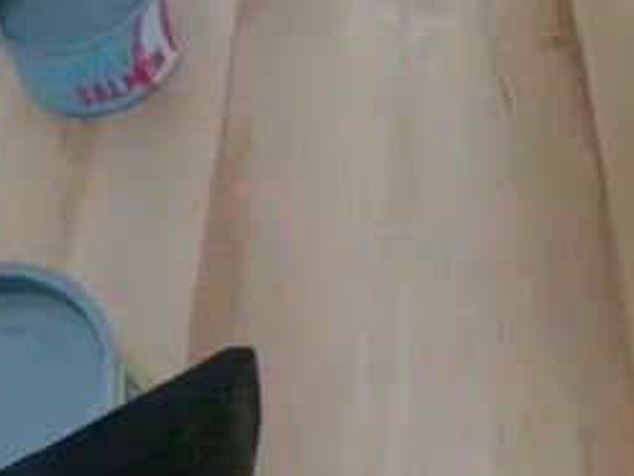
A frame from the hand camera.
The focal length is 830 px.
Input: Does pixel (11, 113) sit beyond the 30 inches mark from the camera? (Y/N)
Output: N
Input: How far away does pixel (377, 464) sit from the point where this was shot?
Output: 0.238 metres
